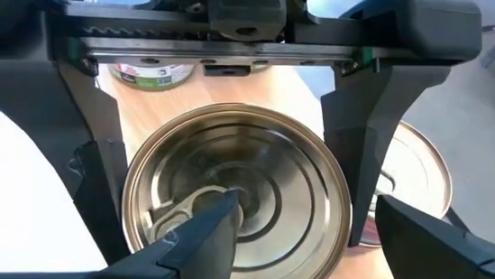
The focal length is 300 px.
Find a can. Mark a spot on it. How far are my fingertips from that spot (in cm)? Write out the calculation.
Where the fingertips would meet: pixel (315, 212), depth: about 10.9 cm
Can: pixel (231, 145), depth: about 11.5 cm
Forward = object depth - fingertip depth = 11.5 - 10.9 = 0.6 cm
Right of the fingertips: about -3.2 cm
Down from the fingertips: about -2.5 cm
Total distance = sqrt(forward^2 + right^2 + down^2) = sqrt(0.6^2 + (-3.2)^2 + (-2.5)^2) = 4.1 cm
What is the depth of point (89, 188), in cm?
9.9
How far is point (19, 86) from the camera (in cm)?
7.7
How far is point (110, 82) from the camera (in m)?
0.240
